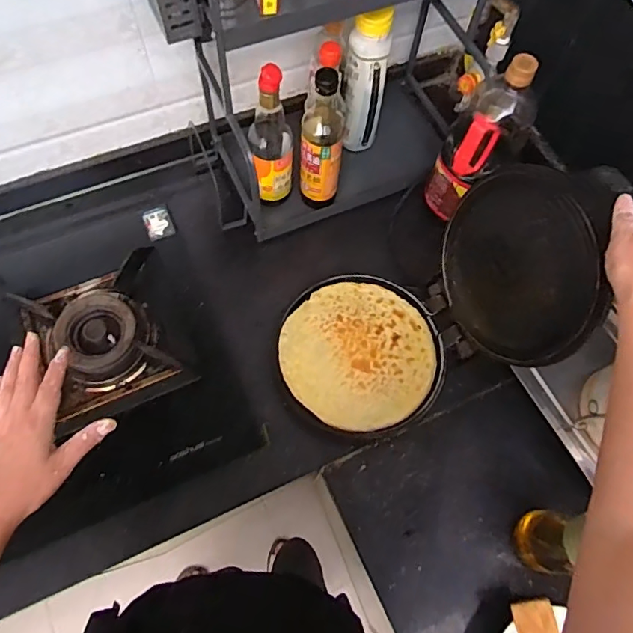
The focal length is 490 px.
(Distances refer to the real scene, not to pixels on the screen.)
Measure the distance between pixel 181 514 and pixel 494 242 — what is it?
1.847ft

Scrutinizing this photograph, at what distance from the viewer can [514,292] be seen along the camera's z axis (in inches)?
24.37

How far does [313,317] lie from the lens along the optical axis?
0.74 meters

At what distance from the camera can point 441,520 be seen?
2.230ft

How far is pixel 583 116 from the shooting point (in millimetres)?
761

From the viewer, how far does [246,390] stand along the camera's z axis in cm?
73.5

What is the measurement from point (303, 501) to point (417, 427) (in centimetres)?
74.2

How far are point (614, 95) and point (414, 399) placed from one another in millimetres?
525

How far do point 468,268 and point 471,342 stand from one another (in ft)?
0.36

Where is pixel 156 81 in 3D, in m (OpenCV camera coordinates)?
(-0.247, -0.363, 0.759)

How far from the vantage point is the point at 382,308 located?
0.75m

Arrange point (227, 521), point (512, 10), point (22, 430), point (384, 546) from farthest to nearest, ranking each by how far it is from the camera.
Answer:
point (227, 521), point (512, 10), point (384, 546), point (22, 430)

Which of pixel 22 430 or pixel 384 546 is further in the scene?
pixel 384 546

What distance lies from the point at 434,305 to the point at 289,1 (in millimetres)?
483

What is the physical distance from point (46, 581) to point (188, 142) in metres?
0.70

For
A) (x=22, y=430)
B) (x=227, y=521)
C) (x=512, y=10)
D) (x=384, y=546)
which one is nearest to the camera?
(x=22, y=430)

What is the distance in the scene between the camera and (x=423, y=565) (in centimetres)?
65.8

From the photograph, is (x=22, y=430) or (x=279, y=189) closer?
(x=22, y=430)

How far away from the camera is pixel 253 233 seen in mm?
837

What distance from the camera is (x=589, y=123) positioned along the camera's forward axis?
2.482 feet

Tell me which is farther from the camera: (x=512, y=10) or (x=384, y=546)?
(x=512, y=10)

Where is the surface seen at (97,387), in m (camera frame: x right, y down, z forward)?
(-0.320, 0.105, 0.718)

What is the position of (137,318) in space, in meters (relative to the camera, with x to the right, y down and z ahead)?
(-0.274, 0.003, 0.750)
